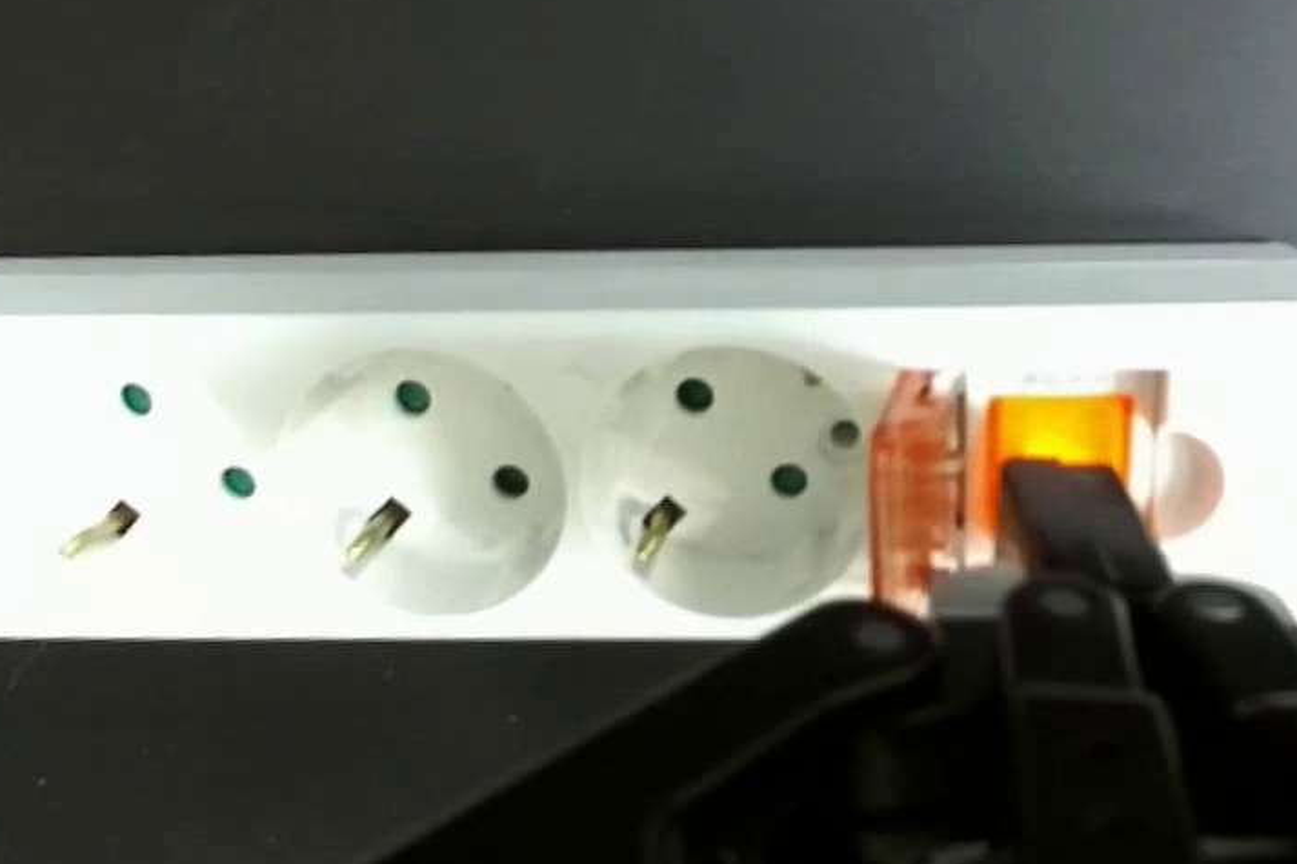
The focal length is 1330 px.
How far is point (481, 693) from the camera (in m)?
0.236
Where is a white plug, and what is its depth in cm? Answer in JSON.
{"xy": [724, 470], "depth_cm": 18.2}
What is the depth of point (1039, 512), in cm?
15.2
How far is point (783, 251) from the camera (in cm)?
20.4
